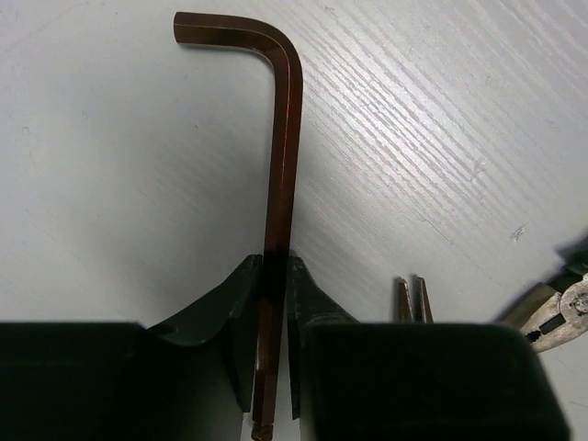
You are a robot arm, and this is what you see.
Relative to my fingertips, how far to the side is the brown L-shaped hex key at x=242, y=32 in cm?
1.0cm left
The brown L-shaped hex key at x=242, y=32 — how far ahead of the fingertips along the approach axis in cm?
around 4.6cm
